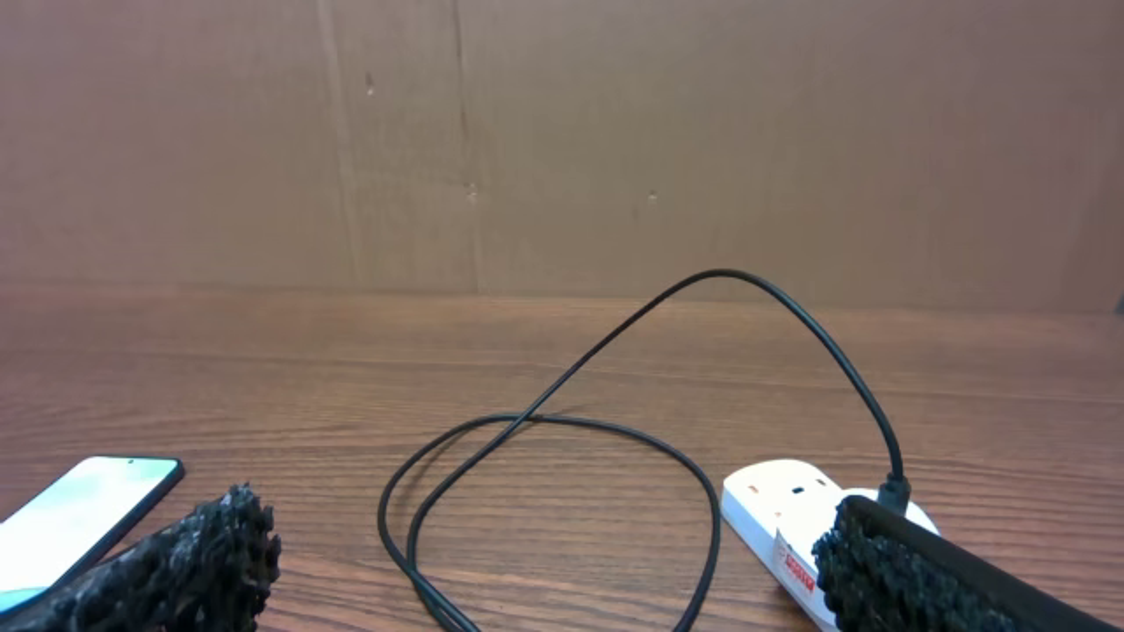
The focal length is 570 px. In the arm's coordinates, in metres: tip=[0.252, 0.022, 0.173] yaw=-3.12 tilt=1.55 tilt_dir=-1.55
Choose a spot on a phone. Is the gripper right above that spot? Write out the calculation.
Phone: at (64, 529)
Going straight down, the gripper lands: below the picture
Gap right in the picture: about -0.293 m
Gap up in the picture: about 0.171 m
Picture right, in the arm's axes = (cos(yaw), sin(yaw)) = (cos(-3.12), sin(-3.12)) = (-1.000, -0.022)
Picture up, in the arm's axes = (-sin(yaw), cos(yaw)) = (0.022, -1.000)
Move = gap right * picture right + gap up * picture up = -0.293 * (-1.000, -0.022) + 0.171 * (0.022, -1.000) = (0.297, -0.165) m
New position = tip + move = (0.252, 0.022) + (0.297, -0.165) = (0.549, -0.143) m
Distance to move = sqrt(0.297^2 + (-0.165)^2) = 0.340 m
Lined up (within 0.02 m)? 0.340 >= 0.02, so no
